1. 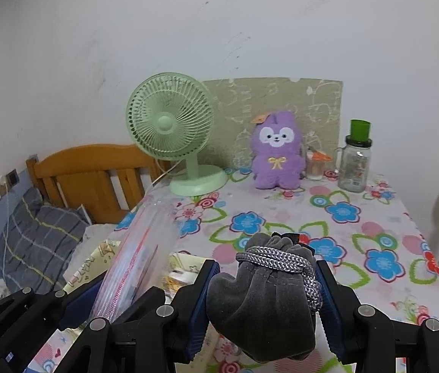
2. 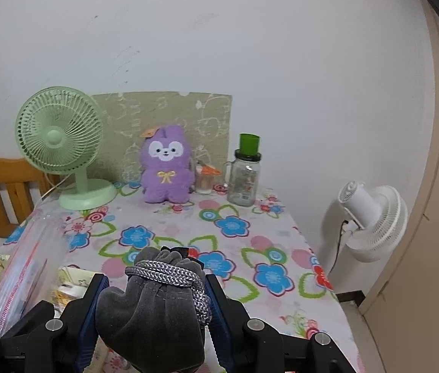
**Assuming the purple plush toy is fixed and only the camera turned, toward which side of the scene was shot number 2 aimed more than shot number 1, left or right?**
right

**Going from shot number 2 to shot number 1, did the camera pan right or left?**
left

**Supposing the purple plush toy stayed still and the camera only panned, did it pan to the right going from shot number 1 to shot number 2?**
yes

